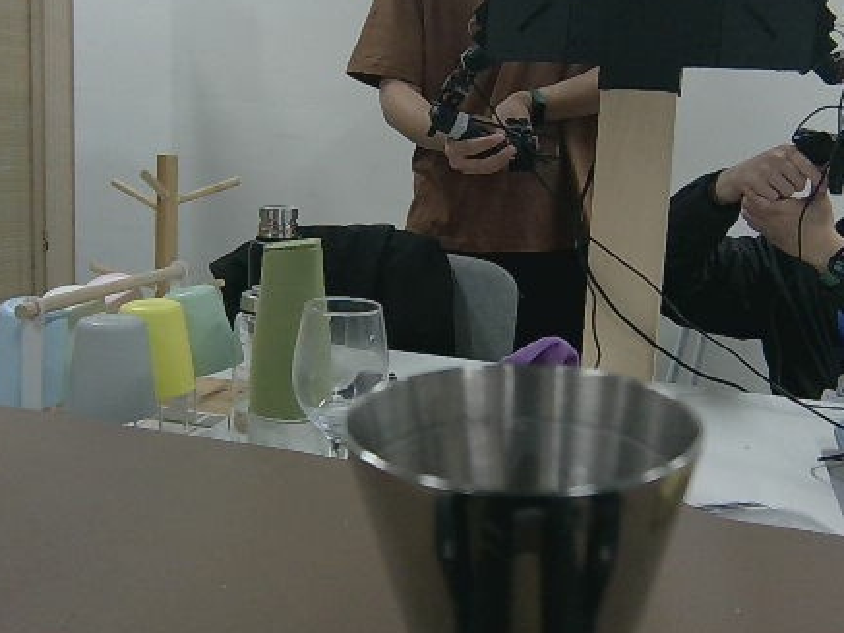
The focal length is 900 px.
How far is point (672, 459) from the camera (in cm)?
24.4
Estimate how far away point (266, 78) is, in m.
2.605
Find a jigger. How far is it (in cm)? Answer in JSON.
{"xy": [510, 589], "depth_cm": 20.5}
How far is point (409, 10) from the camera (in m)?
1.640
